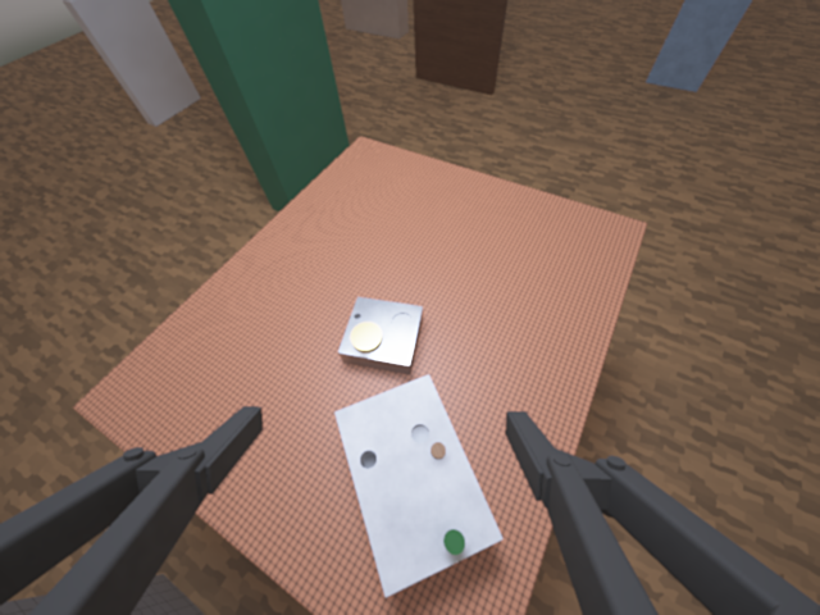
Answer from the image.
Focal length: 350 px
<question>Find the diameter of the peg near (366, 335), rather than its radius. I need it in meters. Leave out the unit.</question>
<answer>0.049</answer>
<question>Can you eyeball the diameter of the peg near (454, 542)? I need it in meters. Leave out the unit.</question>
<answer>0.022</answer>
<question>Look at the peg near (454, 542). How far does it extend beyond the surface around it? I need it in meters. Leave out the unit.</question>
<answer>0.018</answer>
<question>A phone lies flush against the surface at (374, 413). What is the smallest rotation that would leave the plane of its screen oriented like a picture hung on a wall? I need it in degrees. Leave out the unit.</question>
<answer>90</answer>
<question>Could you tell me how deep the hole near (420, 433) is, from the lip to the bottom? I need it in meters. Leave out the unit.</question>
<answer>0.010</answer>
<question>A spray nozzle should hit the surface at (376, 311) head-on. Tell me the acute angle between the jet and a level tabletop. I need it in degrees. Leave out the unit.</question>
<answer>90</answer>
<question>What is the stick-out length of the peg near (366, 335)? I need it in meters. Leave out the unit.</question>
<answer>0.015</answer>
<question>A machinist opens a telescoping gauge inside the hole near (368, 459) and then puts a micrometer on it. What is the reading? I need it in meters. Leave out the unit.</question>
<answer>0.021</answer>
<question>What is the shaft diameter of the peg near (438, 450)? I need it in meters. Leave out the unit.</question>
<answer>0.019</answer>
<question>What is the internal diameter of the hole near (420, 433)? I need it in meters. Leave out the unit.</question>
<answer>0.023</answer>
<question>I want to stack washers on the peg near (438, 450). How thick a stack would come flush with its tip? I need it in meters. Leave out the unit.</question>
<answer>0.009</answer>
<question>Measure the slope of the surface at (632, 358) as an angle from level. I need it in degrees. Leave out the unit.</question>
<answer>0</answer>
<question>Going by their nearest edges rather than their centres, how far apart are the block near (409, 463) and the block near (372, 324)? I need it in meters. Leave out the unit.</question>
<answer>0.038</answer>
